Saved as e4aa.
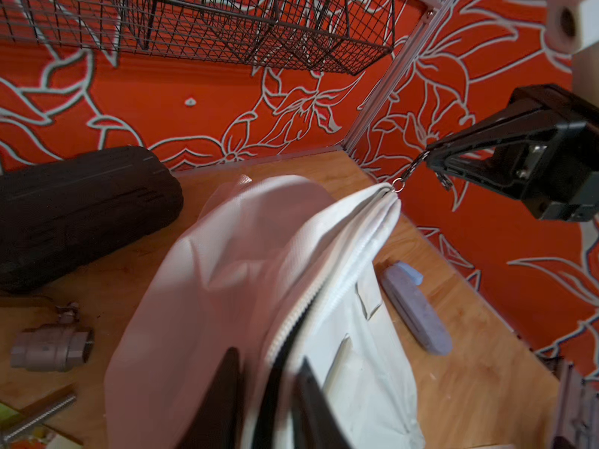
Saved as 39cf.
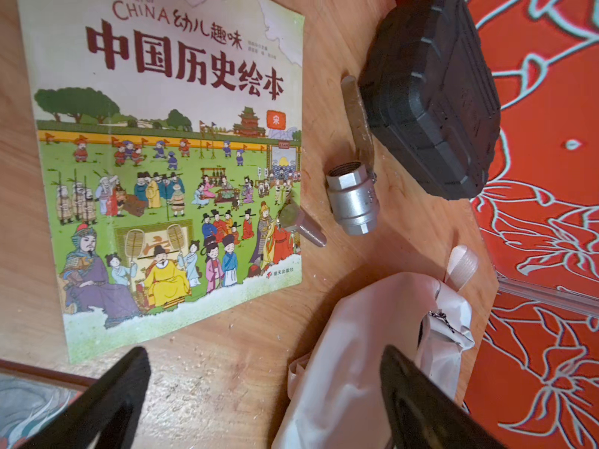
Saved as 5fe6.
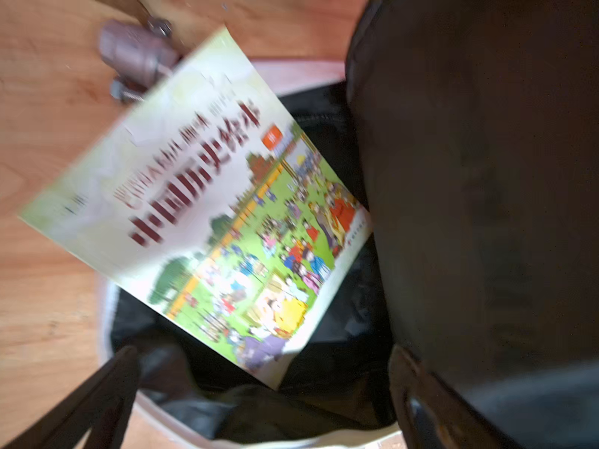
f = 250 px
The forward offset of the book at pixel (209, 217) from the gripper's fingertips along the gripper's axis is 12 cm.
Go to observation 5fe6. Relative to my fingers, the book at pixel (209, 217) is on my left.
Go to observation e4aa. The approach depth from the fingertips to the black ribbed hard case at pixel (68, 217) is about 23 cm.
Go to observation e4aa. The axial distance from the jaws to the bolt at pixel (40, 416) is 8 cm.
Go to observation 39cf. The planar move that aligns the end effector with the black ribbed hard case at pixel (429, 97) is 16 cm to the right and 7 cm up.
